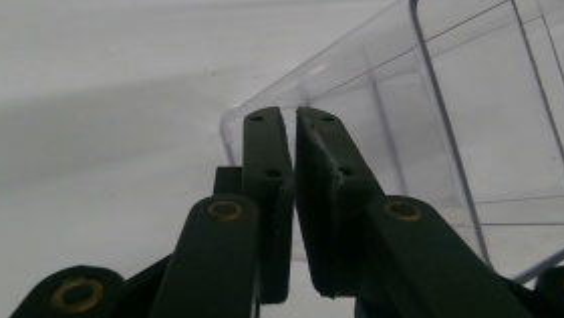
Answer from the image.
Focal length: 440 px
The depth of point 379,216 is 74mm.
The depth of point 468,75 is 257mm.
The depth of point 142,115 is 158mm.
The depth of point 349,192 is 79mm.
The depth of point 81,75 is 150mm.
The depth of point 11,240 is 132mm.
